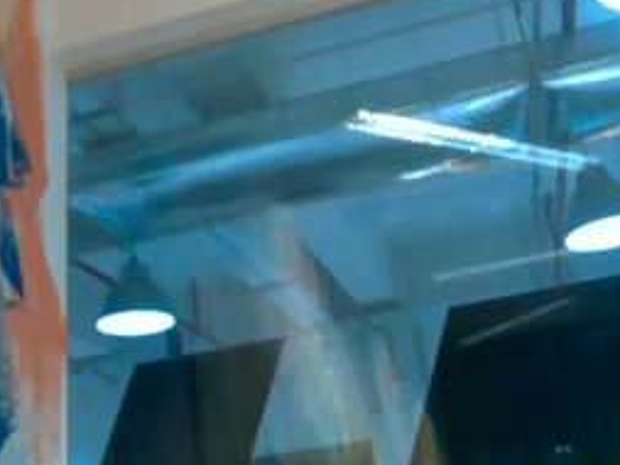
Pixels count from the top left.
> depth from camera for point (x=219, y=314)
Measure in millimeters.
1058 mm
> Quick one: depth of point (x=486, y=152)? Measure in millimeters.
1056 mm
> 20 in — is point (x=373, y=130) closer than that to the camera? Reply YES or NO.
NO
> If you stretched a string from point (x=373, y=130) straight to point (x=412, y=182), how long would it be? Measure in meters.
0.100 m
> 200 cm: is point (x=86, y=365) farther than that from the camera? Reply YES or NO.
NO
